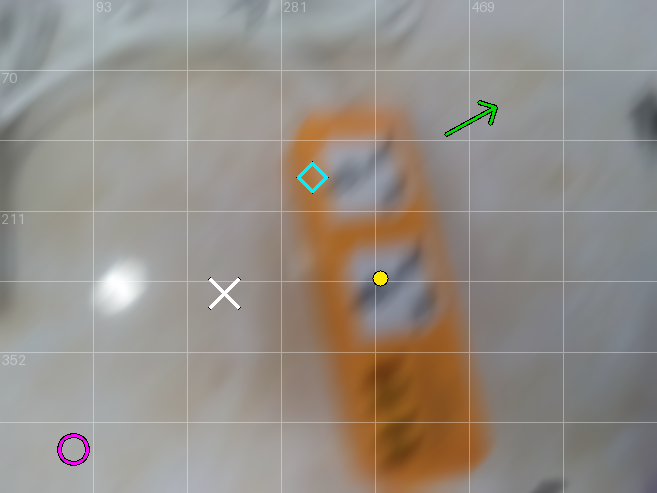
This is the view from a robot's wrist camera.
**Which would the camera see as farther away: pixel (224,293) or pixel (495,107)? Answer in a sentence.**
Pixel (495,107) is further.

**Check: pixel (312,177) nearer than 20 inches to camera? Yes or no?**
yes

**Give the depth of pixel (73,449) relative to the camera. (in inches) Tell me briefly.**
Roughly 7.5 inches.

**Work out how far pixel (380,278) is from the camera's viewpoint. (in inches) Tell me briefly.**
About 7.9 inches from the camera.

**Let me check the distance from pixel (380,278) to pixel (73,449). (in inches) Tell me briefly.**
Estimated: 5.5 inches.

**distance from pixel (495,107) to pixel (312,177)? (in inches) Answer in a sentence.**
That's roughly 5.2 inches.

